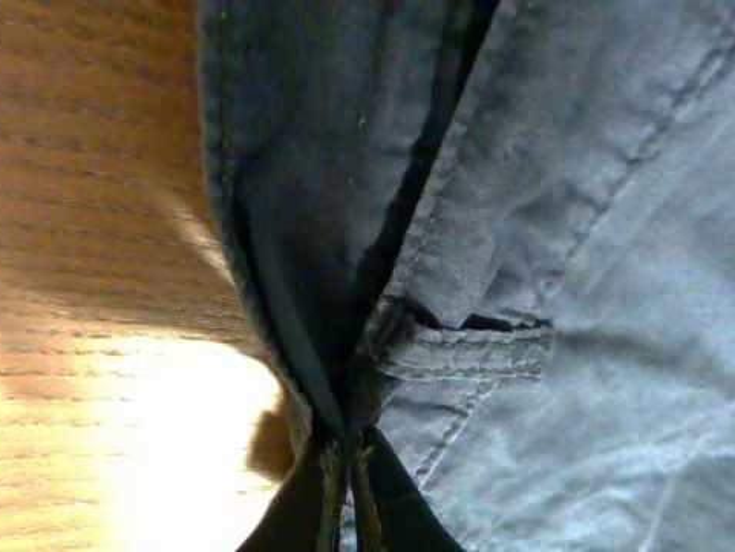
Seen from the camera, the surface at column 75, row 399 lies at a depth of 87 millimetres.
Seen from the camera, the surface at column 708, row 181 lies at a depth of 113 millimetres.
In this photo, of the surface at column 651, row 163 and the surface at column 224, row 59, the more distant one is the surface at column 651, row 163.
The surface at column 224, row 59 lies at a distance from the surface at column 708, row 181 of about 107 millimetres.
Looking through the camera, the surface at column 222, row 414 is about 100 millimetres away.
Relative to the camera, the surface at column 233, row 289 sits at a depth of 86 millimetres.
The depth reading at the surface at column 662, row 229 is 115 millimetres.
